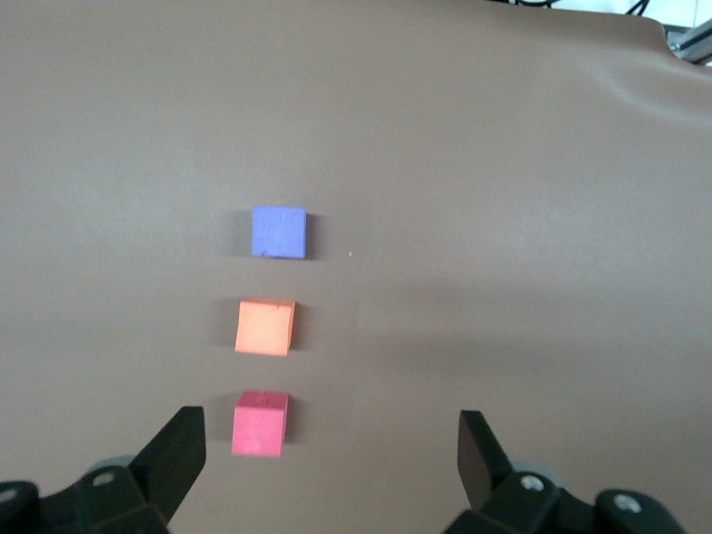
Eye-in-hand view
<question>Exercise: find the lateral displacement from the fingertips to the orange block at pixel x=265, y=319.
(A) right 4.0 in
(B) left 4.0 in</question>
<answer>(B)</answer>
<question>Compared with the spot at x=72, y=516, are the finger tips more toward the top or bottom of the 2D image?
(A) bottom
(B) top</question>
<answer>(B)</answer>
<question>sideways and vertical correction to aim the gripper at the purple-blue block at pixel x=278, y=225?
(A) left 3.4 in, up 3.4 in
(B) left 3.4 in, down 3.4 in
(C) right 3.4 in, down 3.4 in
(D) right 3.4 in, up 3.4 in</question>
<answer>(A)</answer>
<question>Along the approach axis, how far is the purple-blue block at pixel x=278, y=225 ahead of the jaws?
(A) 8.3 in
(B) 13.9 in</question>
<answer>(B)</answer>
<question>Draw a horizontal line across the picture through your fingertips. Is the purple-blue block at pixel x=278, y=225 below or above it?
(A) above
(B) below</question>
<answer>(A)</answer>
